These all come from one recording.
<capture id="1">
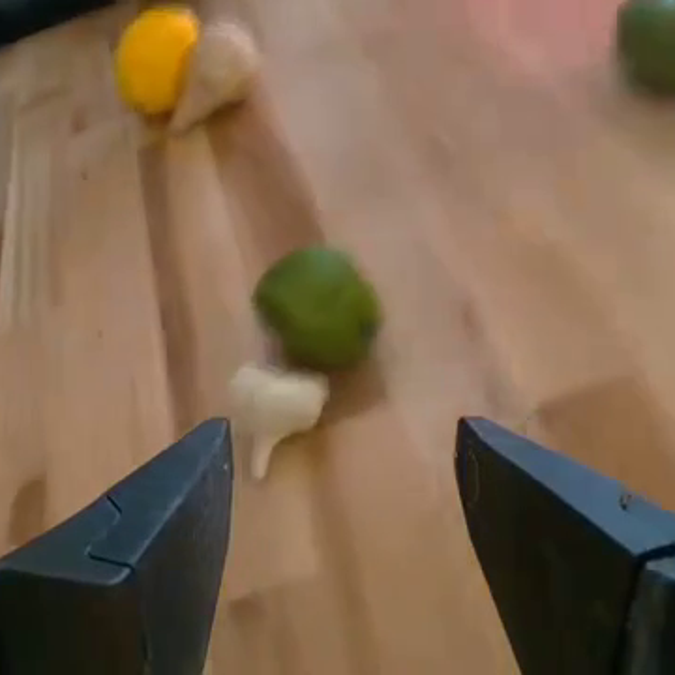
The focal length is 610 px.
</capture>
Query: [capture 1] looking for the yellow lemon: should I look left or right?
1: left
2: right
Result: 1
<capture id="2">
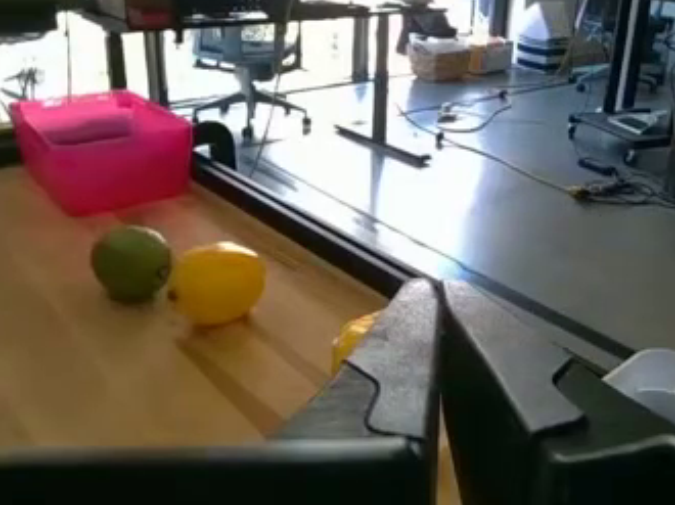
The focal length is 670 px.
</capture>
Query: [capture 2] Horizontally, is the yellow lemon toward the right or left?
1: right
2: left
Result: 2
